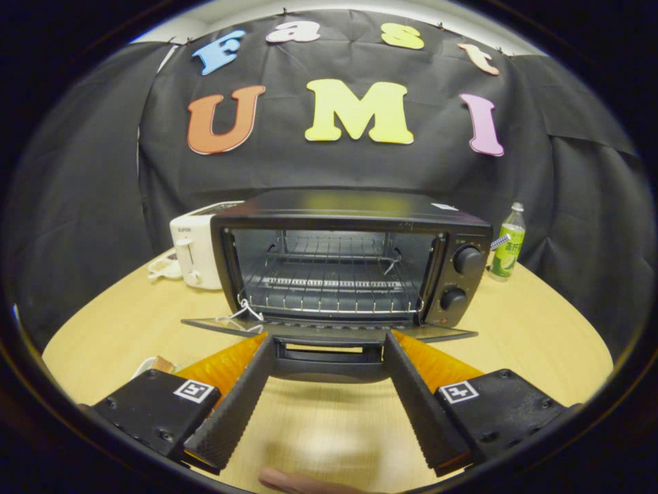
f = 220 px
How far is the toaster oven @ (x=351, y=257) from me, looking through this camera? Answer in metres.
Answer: Somewhere near 0.428 m.
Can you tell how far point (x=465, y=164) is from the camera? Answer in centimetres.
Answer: Roughly 57.7 cm from the viewpoint.
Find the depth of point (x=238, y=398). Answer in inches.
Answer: I'd estimate 2.6 in.
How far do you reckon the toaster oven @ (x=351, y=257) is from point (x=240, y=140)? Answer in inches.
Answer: About 21.9 in, straight-line.
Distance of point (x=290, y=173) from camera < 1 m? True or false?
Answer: true
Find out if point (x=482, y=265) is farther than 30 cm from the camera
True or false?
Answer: false
